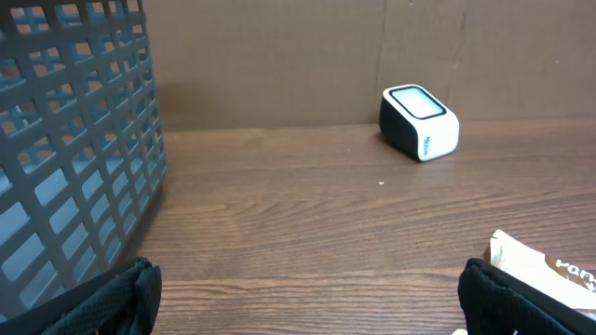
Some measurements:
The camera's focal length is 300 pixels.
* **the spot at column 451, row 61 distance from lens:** 0.562 m.
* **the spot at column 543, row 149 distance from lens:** 0.504 m.
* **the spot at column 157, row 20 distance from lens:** 0.528 m.
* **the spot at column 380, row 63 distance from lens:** 0.565 m.
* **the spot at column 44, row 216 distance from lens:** 0.177 m.
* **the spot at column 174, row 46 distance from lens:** 0.550 m.
